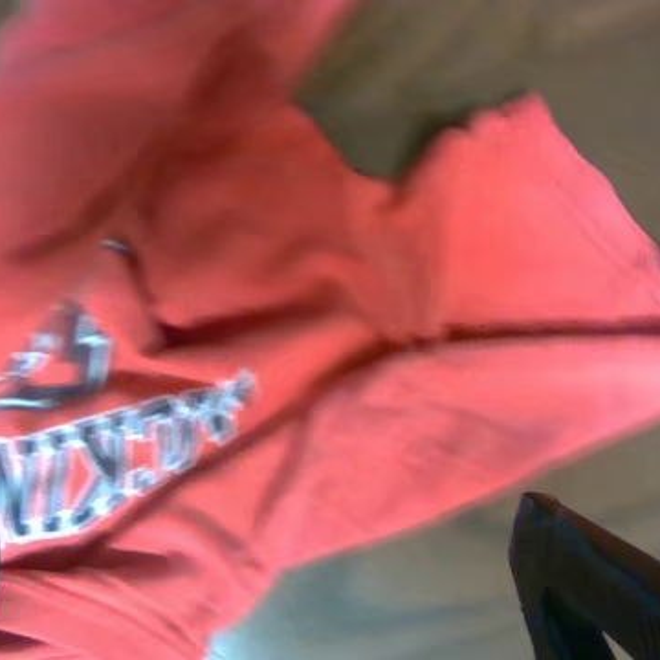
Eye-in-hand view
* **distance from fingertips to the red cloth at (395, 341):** 18.8 cm
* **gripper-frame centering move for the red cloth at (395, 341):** 6.4 cm right; 4.6 cm down
